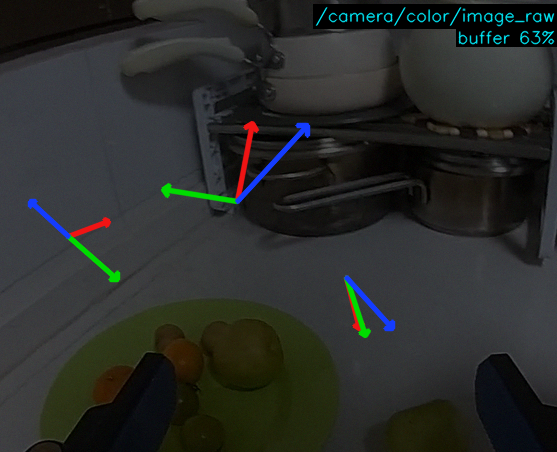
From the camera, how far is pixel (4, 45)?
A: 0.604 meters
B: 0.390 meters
B
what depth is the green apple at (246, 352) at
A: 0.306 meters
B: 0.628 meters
A
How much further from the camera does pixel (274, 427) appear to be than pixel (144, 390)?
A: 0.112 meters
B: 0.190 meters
B
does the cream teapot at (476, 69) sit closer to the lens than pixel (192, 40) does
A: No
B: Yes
B
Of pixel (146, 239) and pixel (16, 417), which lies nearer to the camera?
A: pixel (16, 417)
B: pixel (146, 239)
A
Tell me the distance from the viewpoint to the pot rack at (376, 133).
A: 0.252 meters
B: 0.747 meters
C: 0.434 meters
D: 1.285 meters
C
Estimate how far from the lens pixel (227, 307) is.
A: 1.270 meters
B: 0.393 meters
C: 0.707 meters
B
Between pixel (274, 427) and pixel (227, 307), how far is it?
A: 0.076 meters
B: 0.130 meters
B
